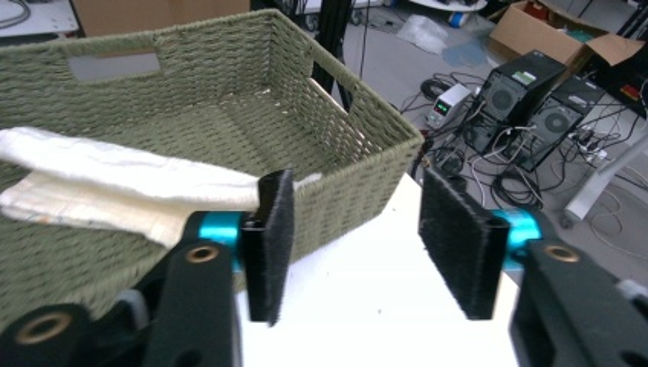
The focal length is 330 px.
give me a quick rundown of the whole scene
Two black gripper fingers with shiny blue bands are open over a white surface, next to a green woven basket holding whitish cloth. On the grey floor behind are black boxy electronics, a tangle of cables and an open cardboard box.
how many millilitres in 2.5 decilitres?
250 mL
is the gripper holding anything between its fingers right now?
No, nothing's between them.
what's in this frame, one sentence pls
A robot gripper is over a white surface beside a green woven basket with folded cloth in it, with electronics and cables on the floor behind.
From the camera's point of view, is the cloth at 115,187 or the basket at 336,153 farther away?
The basket.
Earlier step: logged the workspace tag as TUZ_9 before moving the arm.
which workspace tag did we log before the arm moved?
The workspace tag logged was TUZ_9.
What's the camera's distance to point 459,144?
5.1ft.
